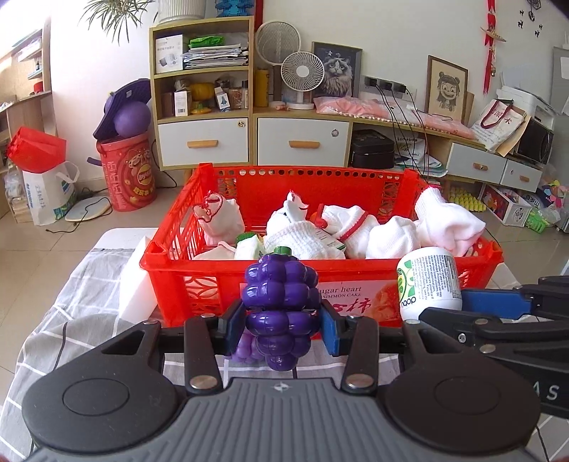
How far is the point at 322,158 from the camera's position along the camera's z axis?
103.7 centimetres

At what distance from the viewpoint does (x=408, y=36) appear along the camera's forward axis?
0.931 meters

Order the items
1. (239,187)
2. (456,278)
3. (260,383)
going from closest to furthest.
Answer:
(260,383) → (456,278) → (239,187)

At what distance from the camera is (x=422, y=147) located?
102.4 centimetres

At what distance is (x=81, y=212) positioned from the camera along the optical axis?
1.068m

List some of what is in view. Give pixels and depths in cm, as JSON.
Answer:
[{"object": "white slab", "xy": [133, 288], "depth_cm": 24.6}, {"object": "dark purple grape toy", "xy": [280, 305], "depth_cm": 12.8}, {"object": "red crate", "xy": [221, 280], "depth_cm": 22.6}]

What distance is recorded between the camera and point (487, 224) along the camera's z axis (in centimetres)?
114.9

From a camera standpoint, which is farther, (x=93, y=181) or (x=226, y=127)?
(x=93, y=181)

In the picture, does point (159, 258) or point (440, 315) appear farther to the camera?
point (159, 258)

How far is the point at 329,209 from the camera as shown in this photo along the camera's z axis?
347 mm

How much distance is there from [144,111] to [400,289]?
1.170 meters

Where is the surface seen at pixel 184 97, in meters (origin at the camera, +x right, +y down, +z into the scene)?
(-0.368, -0.551, 0.862)

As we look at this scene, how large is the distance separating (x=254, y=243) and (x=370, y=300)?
132 millimetres

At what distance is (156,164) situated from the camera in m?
1.171

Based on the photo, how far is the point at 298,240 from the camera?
0.895ft

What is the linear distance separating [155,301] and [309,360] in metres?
0.173

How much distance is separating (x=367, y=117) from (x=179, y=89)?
2.544ft

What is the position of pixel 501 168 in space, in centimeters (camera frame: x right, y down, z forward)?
(125.8, -40.9, 107.3)
